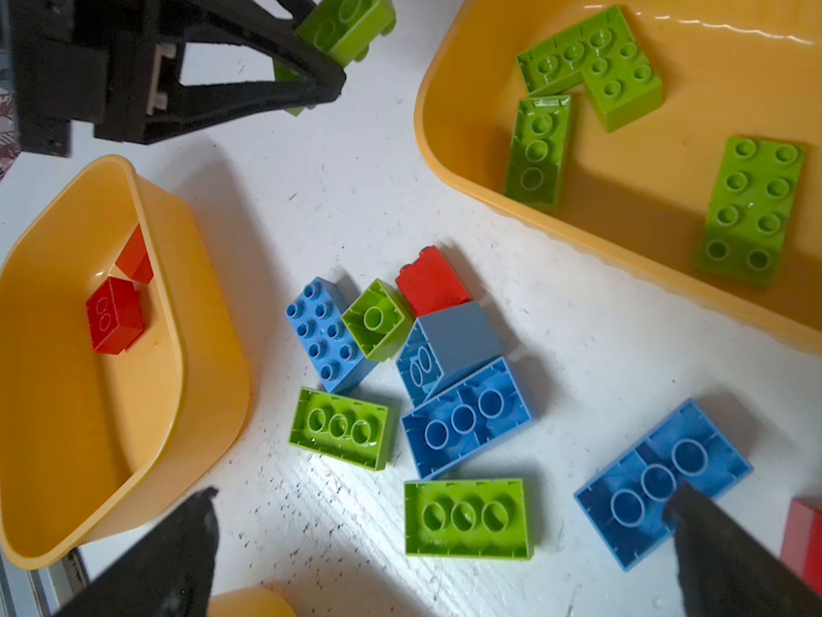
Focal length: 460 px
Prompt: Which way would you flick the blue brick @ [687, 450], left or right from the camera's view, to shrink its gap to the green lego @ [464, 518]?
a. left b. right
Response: a

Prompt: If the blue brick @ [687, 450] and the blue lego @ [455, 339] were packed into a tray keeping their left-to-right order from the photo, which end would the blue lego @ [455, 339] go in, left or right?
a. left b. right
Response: a

